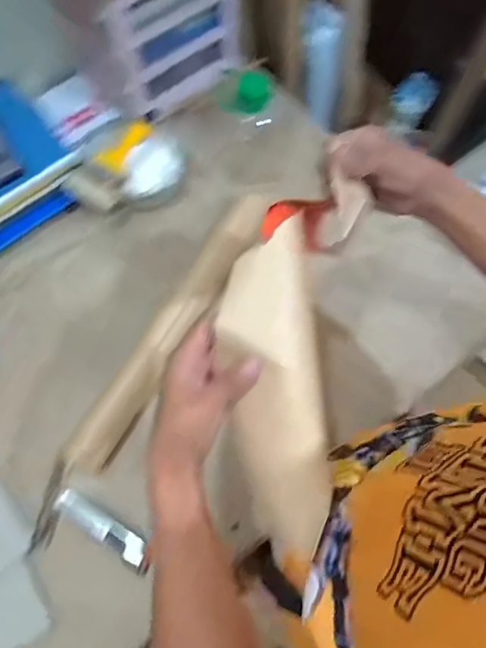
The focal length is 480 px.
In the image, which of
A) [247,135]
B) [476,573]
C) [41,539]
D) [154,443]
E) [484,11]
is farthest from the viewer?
[484,11]

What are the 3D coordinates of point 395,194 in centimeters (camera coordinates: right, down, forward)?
(14.4, -12.2, 45.4)

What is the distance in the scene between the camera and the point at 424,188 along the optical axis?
0.447 metres

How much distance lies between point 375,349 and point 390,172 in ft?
1.196

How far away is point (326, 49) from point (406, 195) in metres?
0.750

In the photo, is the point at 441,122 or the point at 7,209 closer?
the point at 7,209

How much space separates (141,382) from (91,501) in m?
0.188

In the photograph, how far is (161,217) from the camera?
0.748m

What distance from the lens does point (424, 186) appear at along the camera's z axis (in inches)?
17.55

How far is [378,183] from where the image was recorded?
443 mm

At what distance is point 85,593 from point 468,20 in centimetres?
117.6

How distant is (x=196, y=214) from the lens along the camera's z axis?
0.745m

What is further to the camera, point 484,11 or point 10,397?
point 484,11

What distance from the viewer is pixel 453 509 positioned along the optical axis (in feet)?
0.944

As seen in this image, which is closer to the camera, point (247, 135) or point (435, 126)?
point (247, 135)

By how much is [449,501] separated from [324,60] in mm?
1035

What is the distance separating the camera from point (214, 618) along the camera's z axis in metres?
0.346

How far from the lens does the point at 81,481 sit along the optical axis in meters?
0.670

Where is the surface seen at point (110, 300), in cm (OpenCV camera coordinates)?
(-20.7, -3.6, 75.4)

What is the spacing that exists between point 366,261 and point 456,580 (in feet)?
1.939

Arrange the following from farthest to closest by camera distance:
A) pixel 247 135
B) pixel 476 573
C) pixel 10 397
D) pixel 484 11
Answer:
pixel 484 11 > pixel 247 135 > pixel 10 397 > pixel 476 573

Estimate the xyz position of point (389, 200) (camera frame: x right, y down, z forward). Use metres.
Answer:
(0.141, -0.118, 0.463)

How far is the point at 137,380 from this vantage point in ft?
2.501
